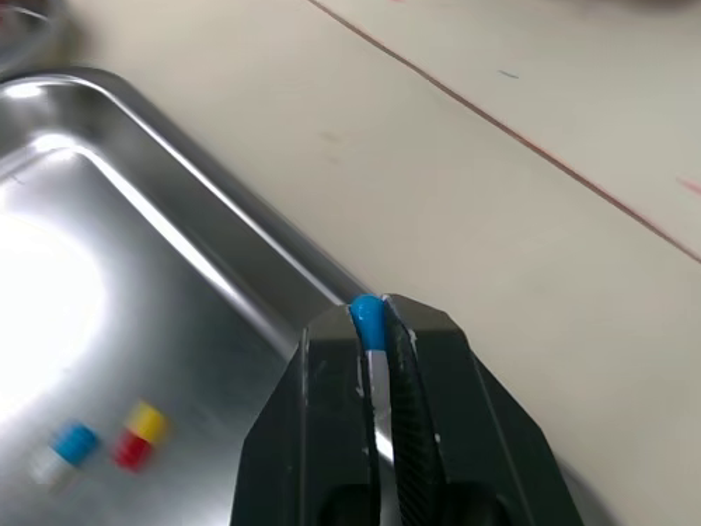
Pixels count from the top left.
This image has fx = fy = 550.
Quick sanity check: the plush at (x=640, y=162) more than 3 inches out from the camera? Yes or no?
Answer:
I can't tell, because I don't see any plush.
At which pixel can you see a small blue-white capsule, and how far away, in inches?
Answer:
(x=366, y=321), 3.6 inches
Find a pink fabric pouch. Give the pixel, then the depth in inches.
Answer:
I can't tell, because I don't see any pink fabric pouch.
how far away is point (x=268, y=152) from the camera in this shot
Answer:
9.3 inches.
